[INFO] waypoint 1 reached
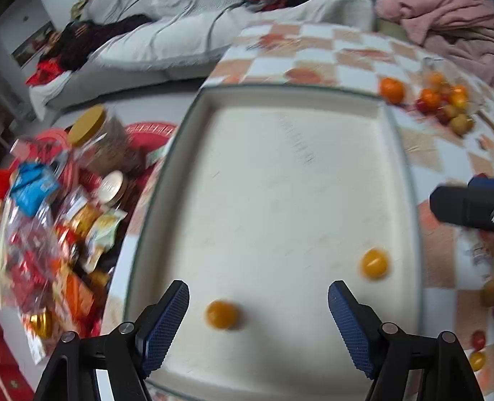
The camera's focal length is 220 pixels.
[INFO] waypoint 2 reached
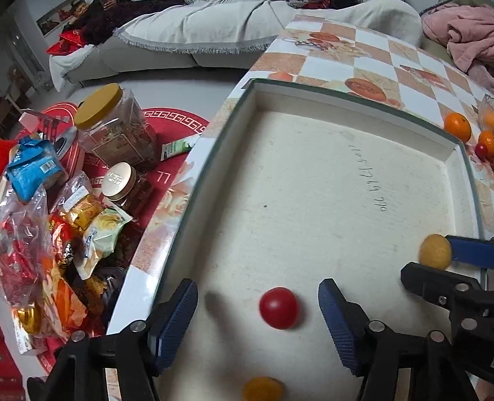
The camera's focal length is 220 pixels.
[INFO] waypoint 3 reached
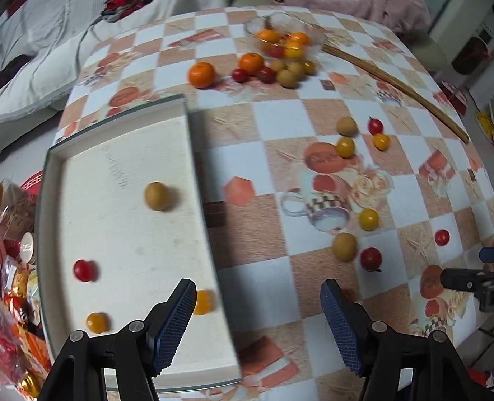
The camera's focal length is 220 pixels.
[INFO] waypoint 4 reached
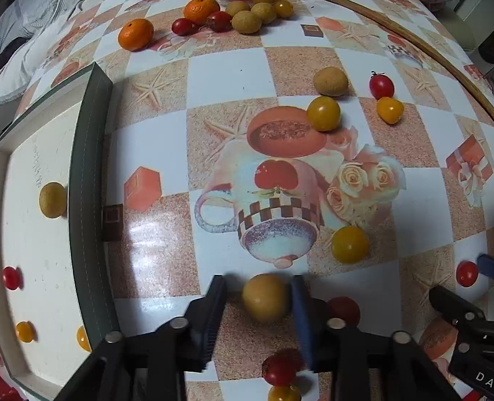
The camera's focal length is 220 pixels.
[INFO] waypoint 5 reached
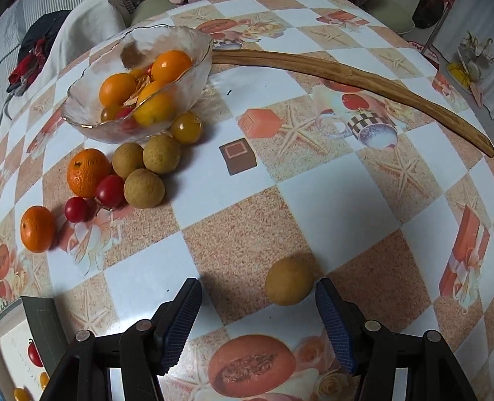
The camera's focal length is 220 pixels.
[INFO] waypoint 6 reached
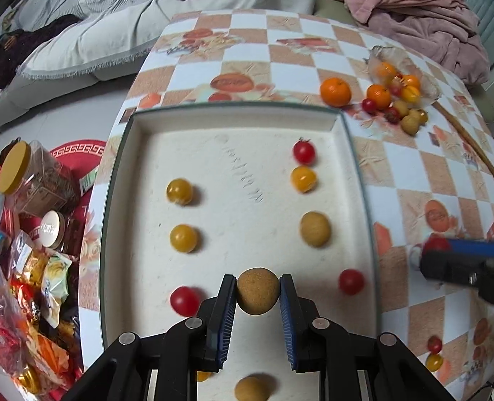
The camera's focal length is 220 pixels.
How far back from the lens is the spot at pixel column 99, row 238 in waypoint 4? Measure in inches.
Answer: 5.1
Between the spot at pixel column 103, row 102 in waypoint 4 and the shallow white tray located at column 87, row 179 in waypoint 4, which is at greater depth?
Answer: spot at pixel column 103, row 102 in waypoint 4
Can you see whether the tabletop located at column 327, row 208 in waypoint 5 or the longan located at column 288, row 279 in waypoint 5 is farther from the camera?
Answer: tabletop
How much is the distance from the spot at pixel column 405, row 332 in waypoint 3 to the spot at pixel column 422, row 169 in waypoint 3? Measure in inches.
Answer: 8.6
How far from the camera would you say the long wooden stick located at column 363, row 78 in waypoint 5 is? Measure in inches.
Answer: 6.5
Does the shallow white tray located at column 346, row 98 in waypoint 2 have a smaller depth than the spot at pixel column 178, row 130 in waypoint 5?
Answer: no
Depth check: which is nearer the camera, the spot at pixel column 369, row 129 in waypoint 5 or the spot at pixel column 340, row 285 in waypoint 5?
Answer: spot at pixel column 340, row 285 in waypoint 5
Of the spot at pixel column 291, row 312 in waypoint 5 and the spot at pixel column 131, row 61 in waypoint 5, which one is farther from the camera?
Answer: spot at pixel column 131, row 61 in waypoint 5
